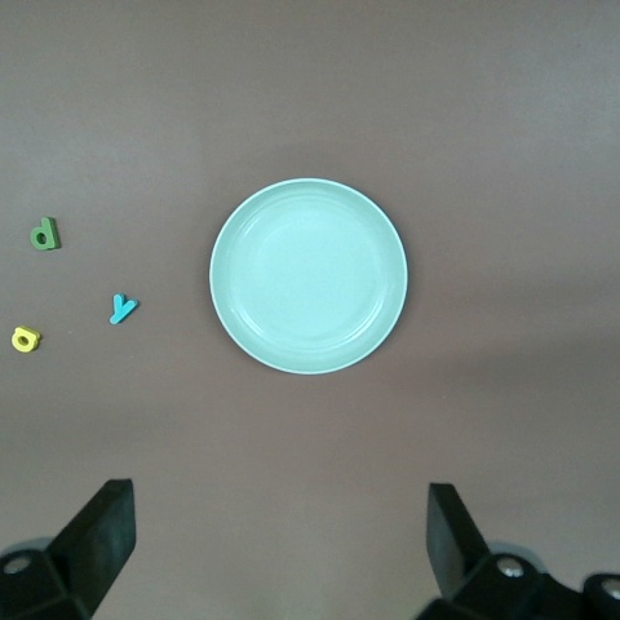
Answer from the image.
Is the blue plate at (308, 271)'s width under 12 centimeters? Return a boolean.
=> False
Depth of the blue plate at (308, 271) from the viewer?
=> 20.6 inches
